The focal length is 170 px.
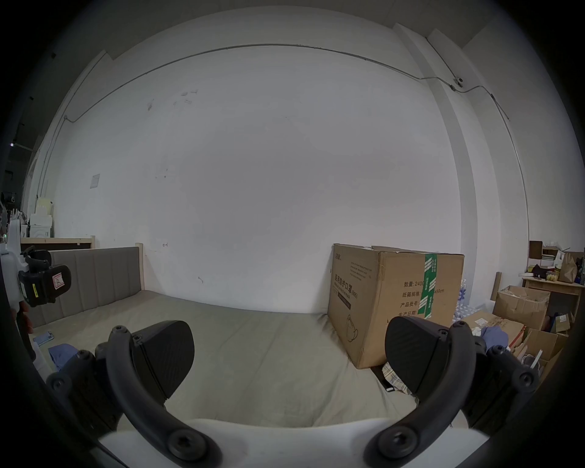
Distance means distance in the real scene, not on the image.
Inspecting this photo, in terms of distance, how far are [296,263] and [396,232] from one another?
794 millimetres

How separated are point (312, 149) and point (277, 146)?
0.818ft

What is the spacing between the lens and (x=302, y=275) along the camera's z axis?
1.143m

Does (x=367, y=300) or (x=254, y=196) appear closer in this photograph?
(x=367, y=300)

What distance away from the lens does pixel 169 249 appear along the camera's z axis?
1102 millimetres

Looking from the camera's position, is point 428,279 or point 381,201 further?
point 381,201

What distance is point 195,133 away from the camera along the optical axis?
3.678 feet

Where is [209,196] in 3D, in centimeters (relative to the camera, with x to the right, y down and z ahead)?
(-58.8, -26.7, 112.2)

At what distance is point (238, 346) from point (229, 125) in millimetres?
1475

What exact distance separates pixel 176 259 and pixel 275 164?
100.9 cm

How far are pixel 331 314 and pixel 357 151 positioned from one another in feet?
3.898

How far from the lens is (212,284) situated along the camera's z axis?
1111 mm

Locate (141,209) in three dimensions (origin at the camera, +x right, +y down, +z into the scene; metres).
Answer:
(-1.283, -0.216, 1.089)

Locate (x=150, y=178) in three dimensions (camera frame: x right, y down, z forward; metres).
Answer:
(-1.210, -0.476, 1.097)

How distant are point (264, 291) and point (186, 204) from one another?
84.5 cm

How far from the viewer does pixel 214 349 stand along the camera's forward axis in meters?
0.599

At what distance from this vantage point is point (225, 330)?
77.7 cm

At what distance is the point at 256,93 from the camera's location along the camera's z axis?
3.759ft

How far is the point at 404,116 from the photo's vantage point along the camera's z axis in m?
1.187

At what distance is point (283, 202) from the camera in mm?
1142
